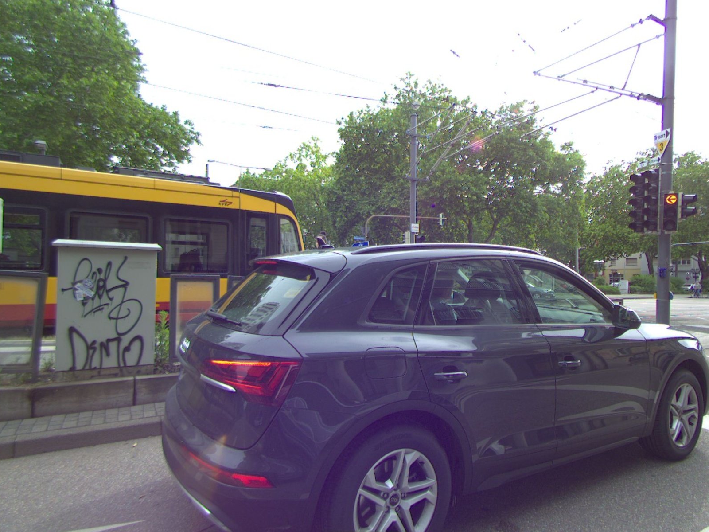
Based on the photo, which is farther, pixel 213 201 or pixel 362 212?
pixel 362 212

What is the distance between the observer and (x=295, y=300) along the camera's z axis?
2057 mm

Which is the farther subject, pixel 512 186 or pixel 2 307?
pixel 512 186

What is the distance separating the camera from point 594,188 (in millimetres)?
76575

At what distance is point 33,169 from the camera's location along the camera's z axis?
8.76 meters

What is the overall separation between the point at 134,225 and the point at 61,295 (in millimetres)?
8335

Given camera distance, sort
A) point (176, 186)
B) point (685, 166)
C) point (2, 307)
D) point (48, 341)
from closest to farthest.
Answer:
point (48, 341)
point (2, 307)
point (176, 186)
point (685, 166)

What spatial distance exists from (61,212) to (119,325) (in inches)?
244

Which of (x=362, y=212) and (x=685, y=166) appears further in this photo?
(x=685, y=166)

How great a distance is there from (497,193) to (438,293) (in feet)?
115

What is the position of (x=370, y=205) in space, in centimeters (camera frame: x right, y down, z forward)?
(163, -578, 4389)

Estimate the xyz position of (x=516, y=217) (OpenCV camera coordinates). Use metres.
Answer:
(16.00, -4.63, 42.32)

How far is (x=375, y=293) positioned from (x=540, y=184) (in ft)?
156

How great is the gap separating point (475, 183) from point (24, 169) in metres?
32.4

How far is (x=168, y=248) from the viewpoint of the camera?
978 centimetres

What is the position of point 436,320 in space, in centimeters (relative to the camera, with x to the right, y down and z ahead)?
(67, 43, 350)

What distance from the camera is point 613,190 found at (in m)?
71.9

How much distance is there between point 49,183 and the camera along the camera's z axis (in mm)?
8884

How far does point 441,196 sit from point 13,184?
3108cm

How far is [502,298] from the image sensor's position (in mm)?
2695

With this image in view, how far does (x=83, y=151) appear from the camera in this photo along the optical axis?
25613 millimetres

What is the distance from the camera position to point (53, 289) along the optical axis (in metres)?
4.05

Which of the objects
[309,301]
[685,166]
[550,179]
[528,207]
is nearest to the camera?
[309,301]
